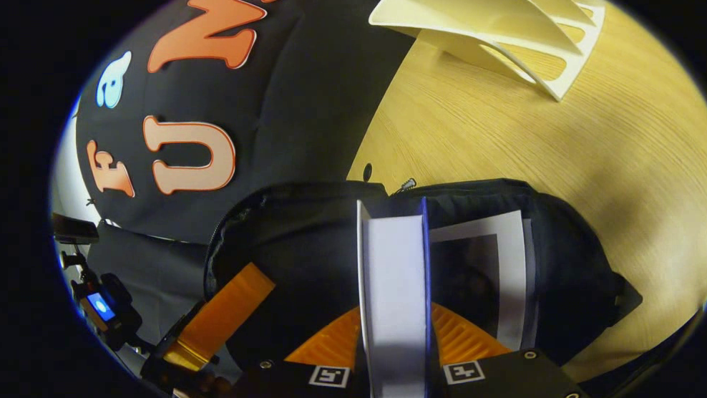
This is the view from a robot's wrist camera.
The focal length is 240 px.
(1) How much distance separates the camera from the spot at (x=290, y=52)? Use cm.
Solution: About 39.7 cm.
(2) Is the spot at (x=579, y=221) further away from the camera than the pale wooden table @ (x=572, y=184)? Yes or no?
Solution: No.
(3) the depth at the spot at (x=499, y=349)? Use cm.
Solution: About 6.6 cm.
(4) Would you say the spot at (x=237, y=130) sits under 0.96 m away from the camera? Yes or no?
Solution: Yes.
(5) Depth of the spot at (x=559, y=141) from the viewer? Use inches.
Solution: About 5.6 in.
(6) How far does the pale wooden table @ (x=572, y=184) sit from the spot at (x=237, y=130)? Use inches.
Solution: About 25.8 in.
